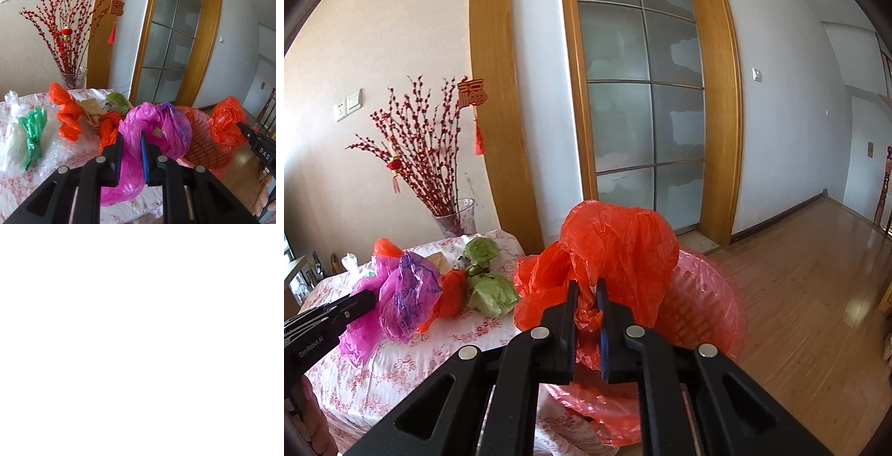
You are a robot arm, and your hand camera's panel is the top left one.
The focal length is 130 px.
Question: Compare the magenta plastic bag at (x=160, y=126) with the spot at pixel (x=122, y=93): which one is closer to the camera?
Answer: The magenta plastic bag at (x=160, y=126).

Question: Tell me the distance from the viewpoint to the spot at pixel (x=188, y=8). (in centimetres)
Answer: Approximately 102.0 centimetres.

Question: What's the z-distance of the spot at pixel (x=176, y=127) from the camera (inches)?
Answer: Approximately 5.3 inches.

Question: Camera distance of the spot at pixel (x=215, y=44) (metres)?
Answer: Approximately 1.182 metres.

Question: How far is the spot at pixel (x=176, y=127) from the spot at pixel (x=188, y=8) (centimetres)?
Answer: Approximately 164.8 centimetres.

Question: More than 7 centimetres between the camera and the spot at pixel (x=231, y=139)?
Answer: Yes.

